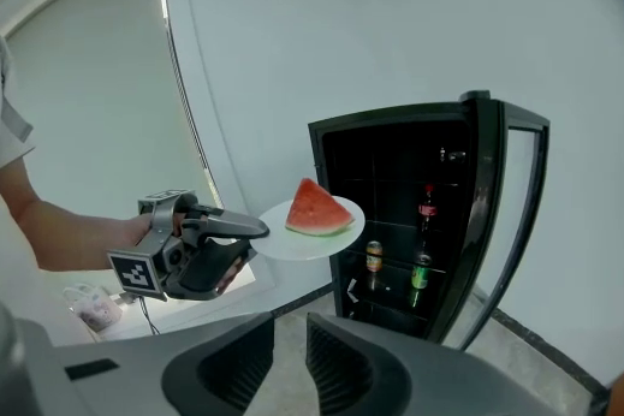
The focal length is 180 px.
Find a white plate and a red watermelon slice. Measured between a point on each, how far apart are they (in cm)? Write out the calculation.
White plate: pixel (284, 243), depth ≈ 21.0 cm
Red watermelon slice: pixel (315, 213), depth ≈ 20.1 cm
Offset across the image ≈ 4.9 cm
Depth offset = 21.0 − 20.1 = 0.9 cm
Straight-line distance = √(offset across the image² + depth offset²) = √(4.9² + 0.9²) = 5.0 cm
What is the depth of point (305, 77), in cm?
68.0
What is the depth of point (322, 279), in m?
1.148
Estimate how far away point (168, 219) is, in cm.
17.7
